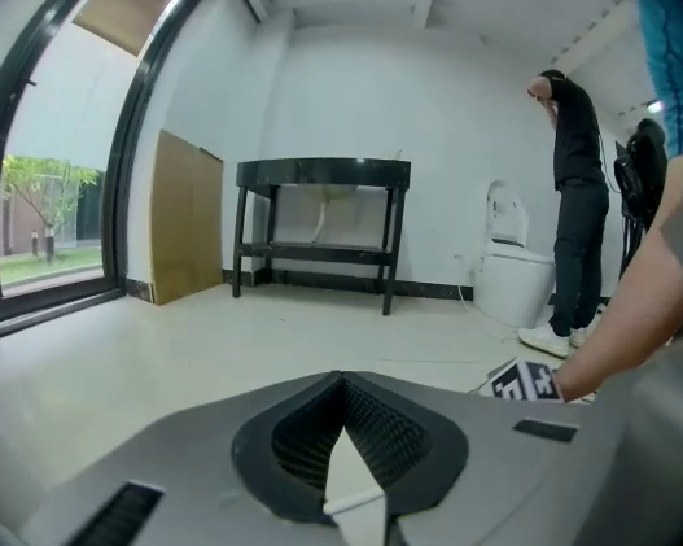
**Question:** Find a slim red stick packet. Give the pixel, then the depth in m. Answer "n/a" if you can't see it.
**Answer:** n/a

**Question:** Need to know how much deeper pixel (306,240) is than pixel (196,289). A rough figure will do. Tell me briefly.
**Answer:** Looks like 0.4 metres.

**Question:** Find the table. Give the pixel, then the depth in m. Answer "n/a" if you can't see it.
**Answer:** (322,223), 1.3 metres

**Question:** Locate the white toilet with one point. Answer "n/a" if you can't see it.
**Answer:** (508,257)

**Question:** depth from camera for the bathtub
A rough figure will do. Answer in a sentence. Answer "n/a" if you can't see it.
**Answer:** n/a

